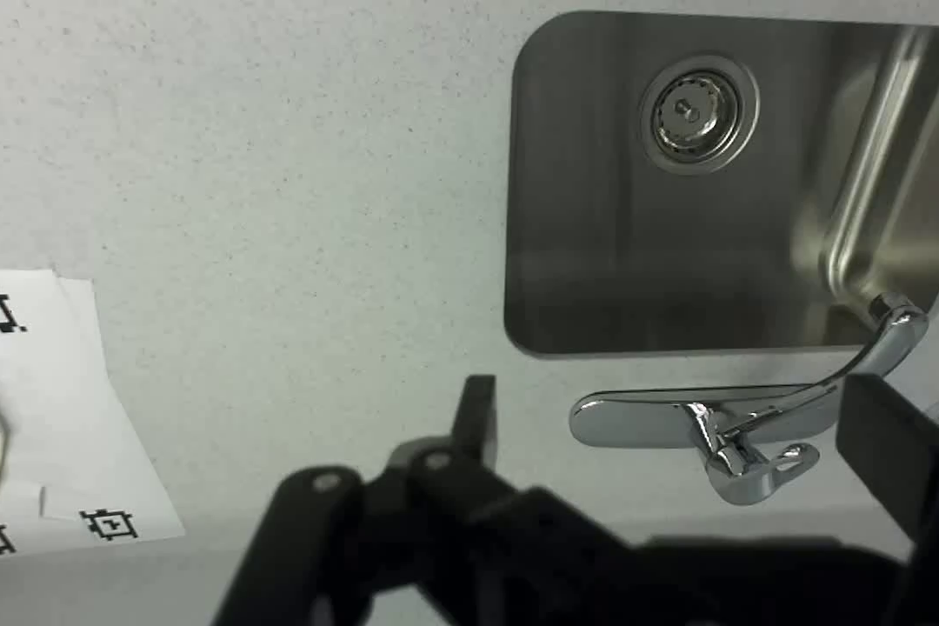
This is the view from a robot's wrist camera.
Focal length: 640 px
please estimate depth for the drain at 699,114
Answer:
Somewhere near 602 millimetres.
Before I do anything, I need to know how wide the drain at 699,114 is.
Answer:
About 112 millimetres.
